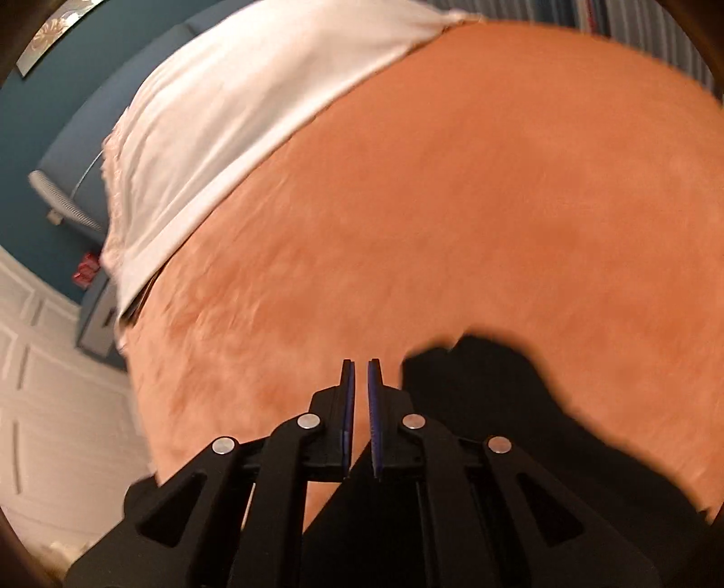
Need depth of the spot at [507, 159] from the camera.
29cm

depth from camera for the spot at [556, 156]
26cm

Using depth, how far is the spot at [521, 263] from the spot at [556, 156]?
19cm

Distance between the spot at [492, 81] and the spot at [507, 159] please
31cm

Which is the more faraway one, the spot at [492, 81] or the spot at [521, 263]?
the spot at [492, 81]

